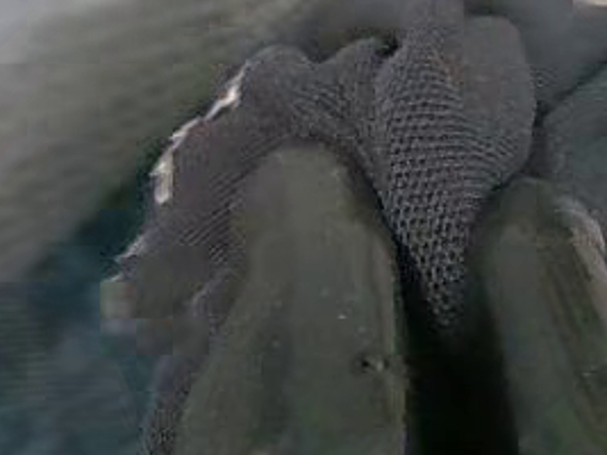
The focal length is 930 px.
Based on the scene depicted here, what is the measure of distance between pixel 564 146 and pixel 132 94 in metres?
0.116

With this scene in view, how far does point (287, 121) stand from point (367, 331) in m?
0.034

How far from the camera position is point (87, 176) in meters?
0.208

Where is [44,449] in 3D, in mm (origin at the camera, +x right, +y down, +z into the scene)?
(-70, 59, 262)

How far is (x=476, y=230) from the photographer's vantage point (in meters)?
0.074

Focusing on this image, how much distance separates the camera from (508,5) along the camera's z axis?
111mm

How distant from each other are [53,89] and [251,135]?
0.095 m

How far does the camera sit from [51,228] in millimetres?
212

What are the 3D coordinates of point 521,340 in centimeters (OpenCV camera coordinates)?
(1.4, 0.7, 6.2)

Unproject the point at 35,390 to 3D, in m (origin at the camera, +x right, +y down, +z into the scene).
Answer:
(-0.070, 0.042, 0.252)

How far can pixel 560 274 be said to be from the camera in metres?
0.066

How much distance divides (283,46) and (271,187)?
0.032 meters

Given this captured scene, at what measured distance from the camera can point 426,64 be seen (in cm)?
8.6

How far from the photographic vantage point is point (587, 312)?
0.063 meters

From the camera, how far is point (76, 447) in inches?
10.62

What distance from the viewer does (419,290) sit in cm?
7.3
